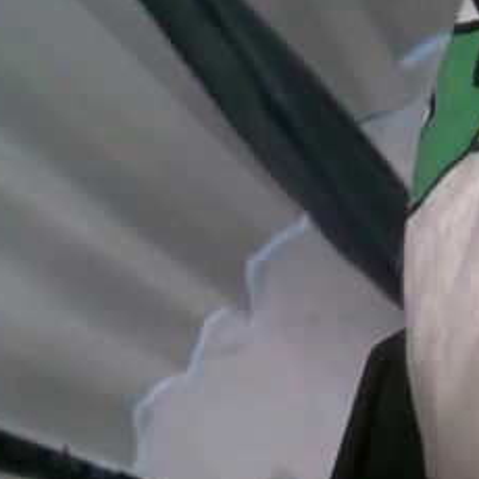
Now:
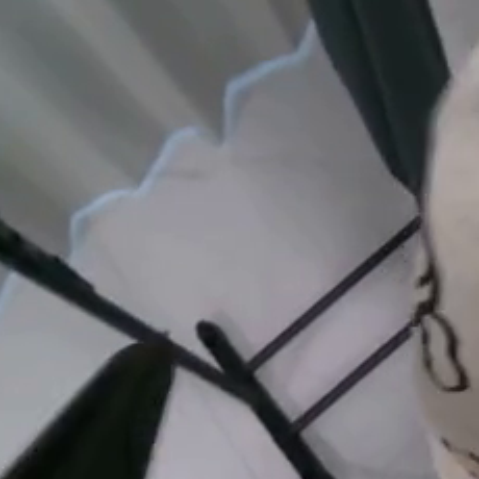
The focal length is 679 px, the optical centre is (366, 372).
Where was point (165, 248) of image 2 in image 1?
[220, 422]
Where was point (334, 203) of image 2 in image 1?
[361, 346]
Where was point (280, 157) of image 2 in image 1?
[304, 316]
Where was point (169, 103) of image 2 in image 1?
[199, 293]
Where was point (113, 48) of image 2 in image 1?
[143, 263]
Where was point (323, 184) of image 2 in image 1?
[348, 331]
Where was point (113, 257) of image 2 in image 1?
[176, 439]
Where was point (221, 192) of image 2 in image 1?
[260, 359]
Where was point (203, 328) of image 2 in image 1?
out of view
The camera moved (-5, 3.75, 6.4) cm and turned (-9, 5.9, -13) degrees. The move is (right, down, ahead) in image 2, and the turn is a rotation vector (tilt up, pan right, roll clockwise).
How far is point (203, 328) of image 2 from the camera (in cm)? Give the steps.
Match in image 1: out of view, so can't triangulate
Depth by eye ≈ 116.9 cm
